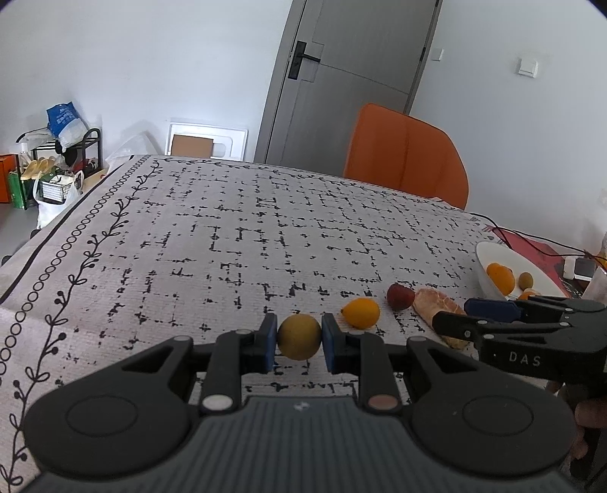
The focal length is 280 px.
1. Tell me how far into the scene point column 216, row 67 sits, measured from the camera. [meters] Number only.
1.284
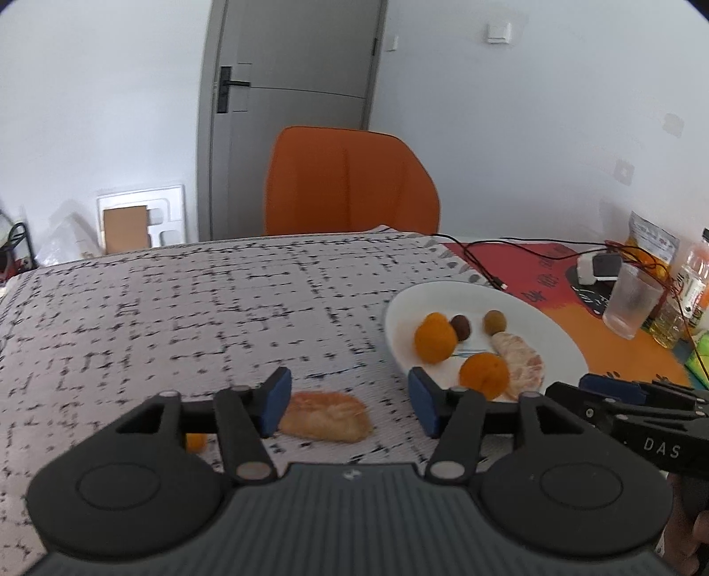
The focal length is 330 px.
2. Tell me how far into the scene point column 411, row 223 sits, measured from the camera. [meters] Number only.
0.838
